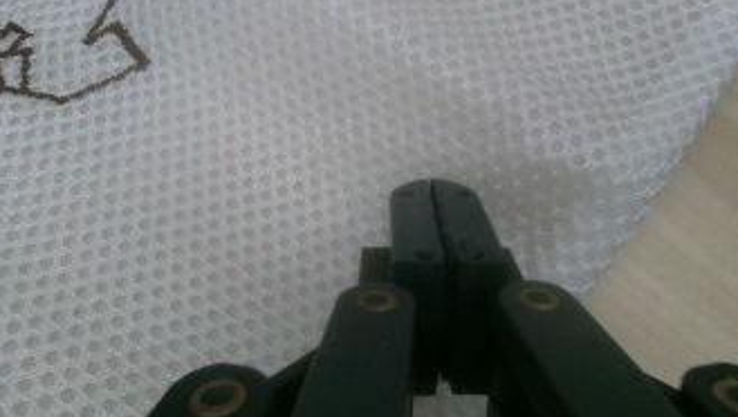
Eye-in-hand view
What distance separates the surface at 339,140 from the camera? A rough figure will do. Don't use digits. Ten centimetres
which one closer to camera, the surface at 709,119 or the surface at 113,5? The surface at 709,119
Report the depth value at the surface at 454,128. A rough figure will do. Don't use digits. Ten centimetres
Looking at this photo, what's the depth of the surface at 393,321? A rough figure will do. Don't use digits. Seven centimetres
